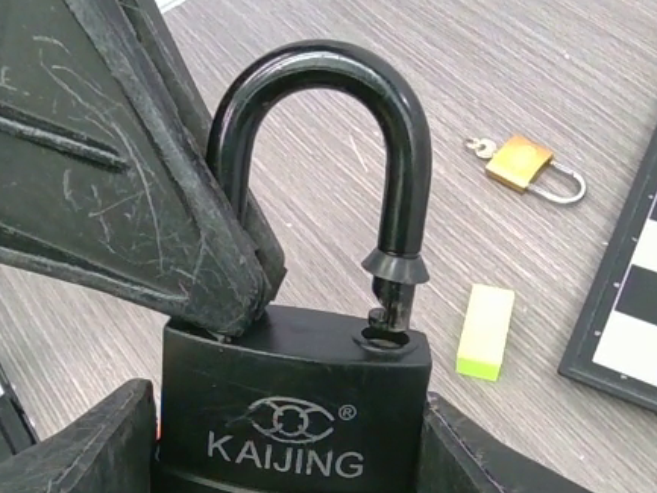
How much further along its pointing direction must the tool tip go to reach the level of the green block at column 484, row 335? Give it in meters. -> 0.156 m.
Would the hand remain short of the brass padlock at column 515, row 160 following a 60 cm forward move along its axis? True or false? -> False.
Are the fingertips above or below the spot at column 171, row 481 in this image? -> Above.
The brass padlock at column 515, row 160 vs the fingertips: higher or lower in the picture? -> Higher.
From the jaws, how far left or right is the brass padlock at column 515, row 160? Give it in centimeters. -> 15.1 cm right.
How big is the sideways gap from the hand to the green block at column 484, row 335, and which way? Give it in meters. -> 0.110 m right.
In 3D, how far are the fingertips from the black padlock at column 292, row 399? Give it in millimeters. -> 24 mm.
